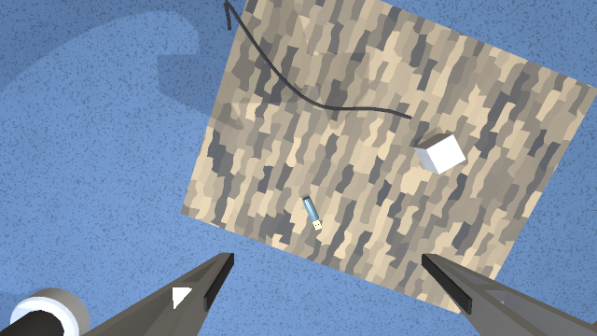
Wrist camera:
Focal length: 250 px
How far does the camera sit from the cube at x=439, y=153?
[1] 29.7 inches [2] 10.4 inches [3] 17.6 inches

[2]

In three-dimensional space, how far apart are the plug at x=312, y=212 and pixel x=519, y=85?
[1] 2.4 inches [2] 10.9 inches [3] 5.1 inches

[2]

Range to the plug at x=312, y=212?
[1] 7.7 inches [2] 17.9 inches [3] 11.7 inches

[3]

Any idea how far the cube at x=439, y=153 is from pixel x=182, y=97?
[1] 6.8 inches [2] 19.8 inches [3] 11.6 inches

[3]

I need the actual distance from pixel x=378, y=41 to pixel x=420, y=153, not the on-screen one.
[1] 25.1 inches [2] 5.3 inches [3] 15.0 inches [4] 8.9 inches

[2]

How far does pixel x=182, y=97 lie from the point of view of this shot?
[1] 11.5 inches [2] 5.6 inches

[1]

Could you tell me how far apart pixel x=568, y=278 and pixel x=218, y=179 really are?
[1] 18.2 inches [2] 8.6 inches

[1]

